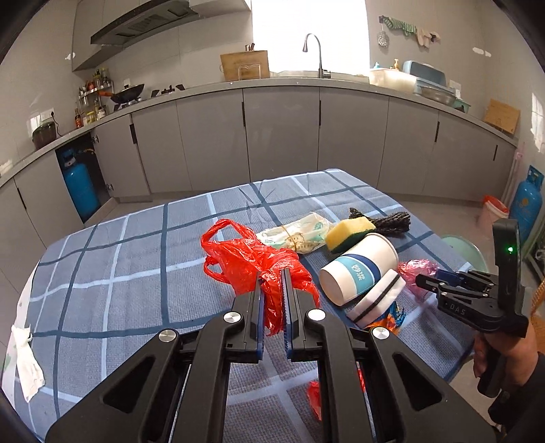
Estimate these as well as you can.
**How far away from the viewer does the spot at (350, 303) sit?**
23.6 centimeters.

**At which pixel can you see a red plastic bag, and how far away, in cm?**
(245, 259), 14.0 centimeters

